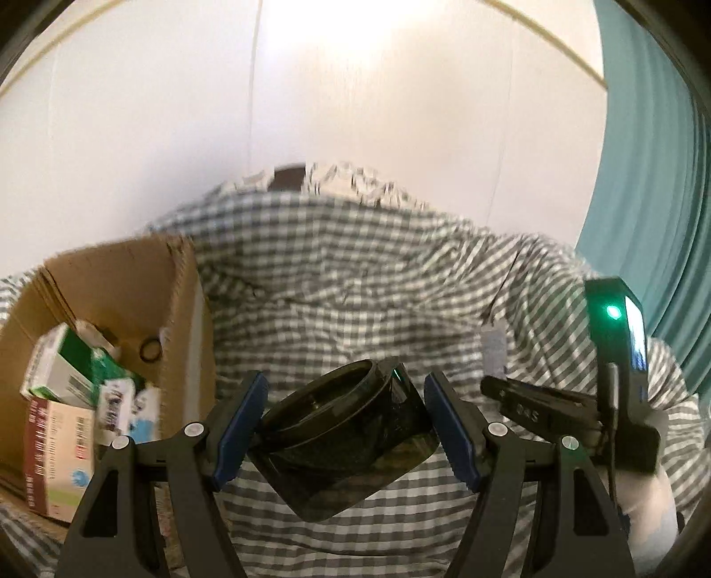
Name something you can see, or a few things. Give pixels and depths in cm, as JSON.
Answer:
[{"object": "wall", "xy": [356, 111], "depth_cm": 30.3}]

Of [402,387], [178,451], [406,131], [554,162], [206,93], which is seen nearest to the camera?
[178,451]

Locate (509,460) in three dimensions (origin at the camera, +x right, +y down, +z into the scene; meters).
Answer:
(0.045, 0.043, 0.056)

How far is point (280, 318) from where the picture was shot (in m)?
0.358

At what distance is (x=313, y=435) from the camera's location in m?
0.089

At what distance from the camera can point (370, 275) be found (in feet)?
1.218

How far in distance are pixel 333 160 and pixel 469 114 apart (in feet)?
0.745

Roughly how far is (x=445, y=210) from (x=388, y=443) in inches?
16.00

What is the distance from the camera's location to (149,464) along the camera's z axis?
0.056 m

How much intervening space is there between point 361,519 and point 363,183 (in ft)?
1.137

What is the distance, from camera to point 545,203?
16.51 inches

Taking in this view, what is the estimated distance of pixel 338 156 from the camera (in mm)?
340

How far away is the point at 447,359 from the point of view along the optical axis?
342mm

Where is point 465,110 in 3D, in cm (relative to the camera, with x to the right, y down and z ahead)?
(18.4, -29.4, 30.9)

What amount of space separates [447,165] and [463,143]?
47 mm

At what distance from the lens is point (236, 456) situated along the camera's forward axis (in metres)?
0.072

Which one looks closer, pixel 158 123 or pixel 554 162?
pixel 158 123

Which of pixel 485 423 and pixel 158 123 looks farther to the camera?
pixel 158 123
